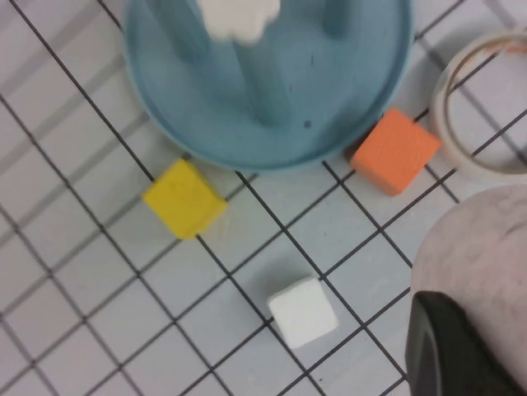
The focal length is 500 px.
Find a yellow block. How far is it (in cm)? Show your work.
Position in the image: (187, 204)
Edges: (161, 176), (209, 224)
Size in pixels = sqrt((209 - 161)**2 + (224 - 176)**2) = 68 px
True size ~ 4.2 cm
Distance from the camera = focal length * true size / size in pixels = 500 * 4.2 / 68 = 30.9 cm
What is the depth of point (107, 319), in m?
0.355
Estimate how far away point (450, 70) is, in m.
0.308
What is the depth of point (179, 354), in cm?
34.1
